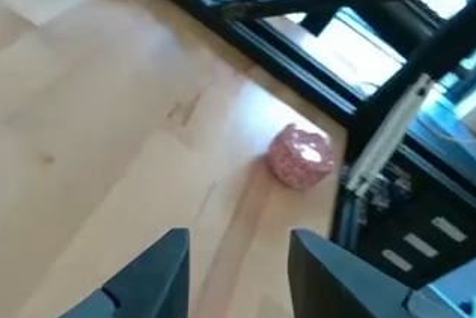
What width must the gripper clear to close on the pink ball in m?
0.06 meters
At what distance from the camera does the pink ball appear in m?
0.46 meters
